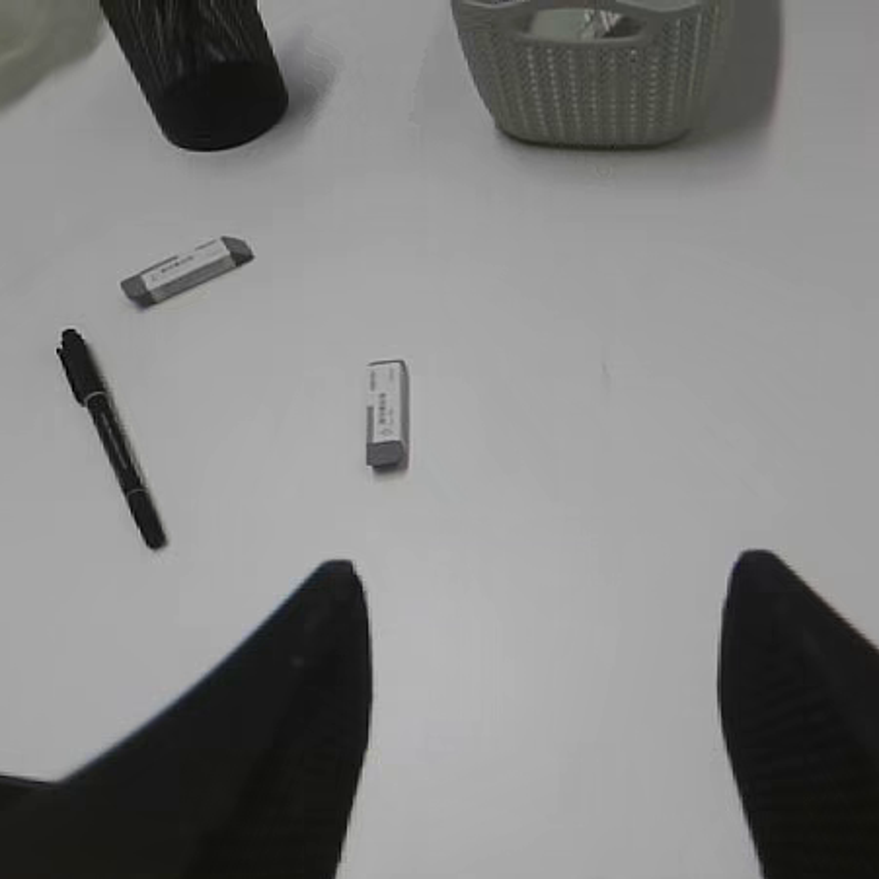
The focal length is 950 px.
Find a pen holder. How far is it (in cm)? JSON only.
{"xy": [197, 67], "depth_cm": 52.2}
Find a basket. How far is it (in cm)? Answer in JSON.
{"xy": [605, 80], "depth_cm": 47.7}
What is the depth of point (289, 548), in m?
0.40
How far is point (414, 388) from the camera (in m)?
0.44
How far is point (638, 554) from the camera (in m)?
0.38
